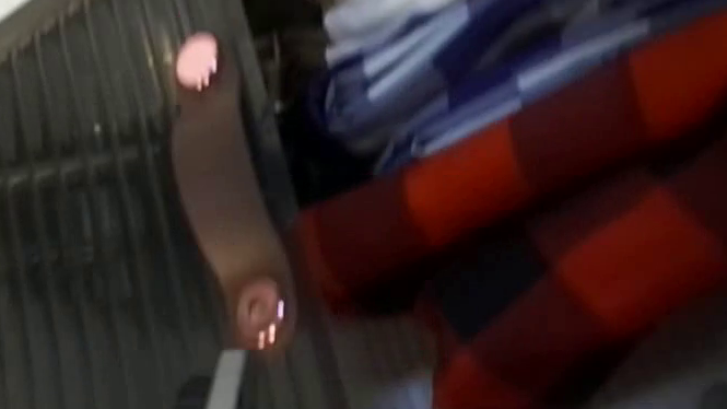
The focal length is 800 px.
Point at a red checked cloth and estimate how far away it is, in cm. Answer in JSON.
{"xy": [570, 224], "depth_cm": 27.4}
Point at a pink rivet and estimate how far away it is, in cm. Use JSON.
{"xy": [196, 62], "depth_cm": 23.1}
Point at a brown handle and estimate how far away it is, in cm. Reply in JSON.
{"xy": [215, 177], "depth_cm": 21.6}
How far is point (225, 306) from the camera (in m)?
0.217
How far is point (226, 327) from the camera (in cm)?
21.8
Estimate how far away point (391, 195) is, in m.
0.298
